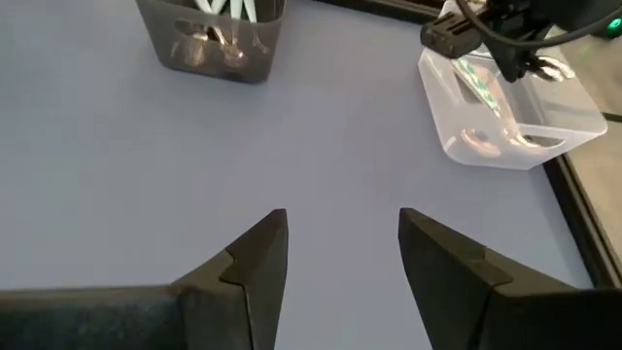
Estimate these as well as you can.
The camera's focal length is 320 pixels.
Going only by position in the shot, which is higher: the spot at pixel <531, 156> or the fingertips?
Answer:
The spot at pixel <531, 156>.
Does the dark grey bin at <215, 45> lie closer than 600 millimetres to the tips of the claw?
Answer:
Yes.
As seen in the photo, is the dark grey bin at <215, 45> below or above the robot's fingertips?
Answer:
Above.
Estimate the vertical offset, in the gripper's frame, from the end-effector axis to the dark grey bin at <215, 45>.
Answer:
Up: 64 millimetres.
